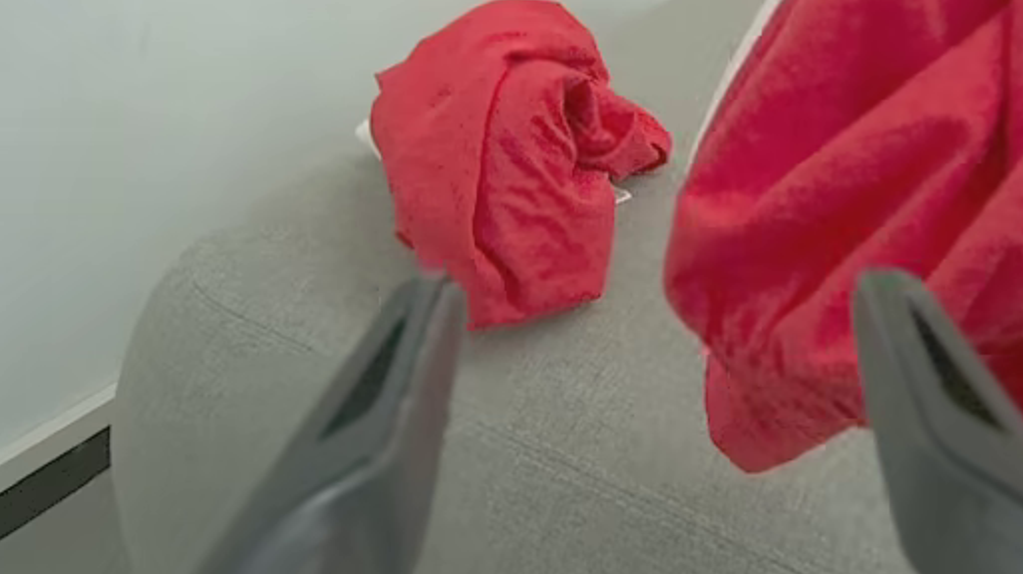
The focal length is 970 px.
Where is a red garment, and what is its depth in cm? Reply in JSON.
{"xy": [505, 132], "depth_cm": 42.4}
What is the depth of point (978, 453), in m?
0.082
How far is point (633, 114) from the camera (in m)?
0.510
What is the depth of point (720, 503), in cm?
39.6
